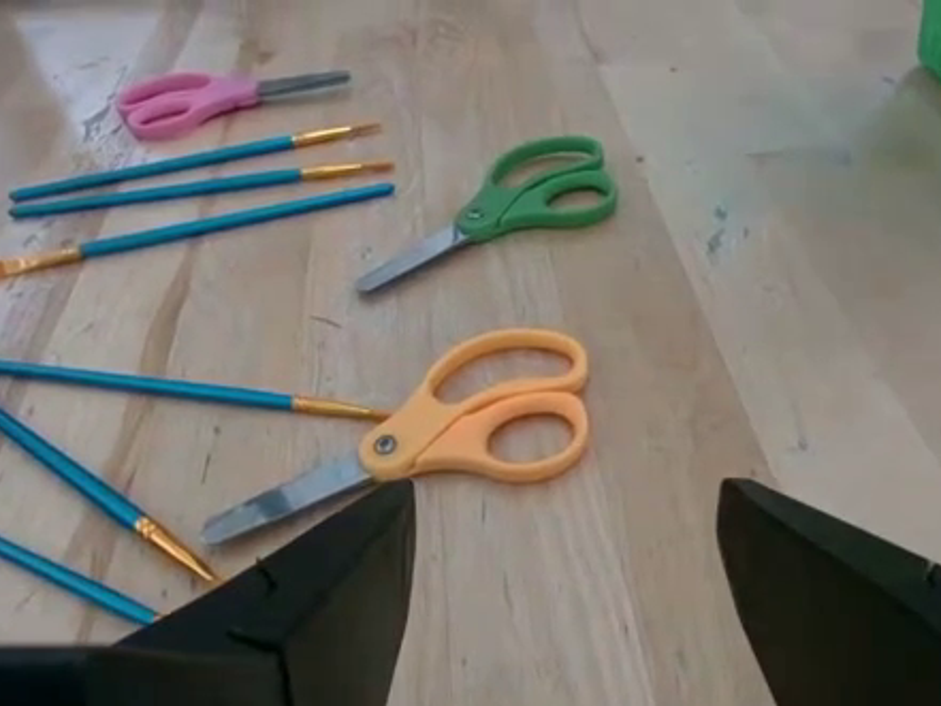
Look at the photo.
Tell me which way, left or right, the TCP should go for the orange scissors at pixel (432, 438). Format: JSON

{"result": "left"}

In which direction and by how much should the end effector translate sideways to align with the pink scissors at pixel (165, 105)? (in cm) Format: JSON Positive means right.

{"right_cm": -18.2}

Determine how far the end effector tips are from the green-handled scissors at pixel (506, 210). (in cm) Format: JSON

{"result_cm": 18.3}

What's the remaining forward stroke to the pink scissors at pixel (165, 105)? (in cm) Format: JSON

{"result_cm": 28.2}

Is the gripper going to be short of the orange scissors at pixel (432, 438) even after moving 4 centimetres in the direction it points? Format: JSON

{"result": true}

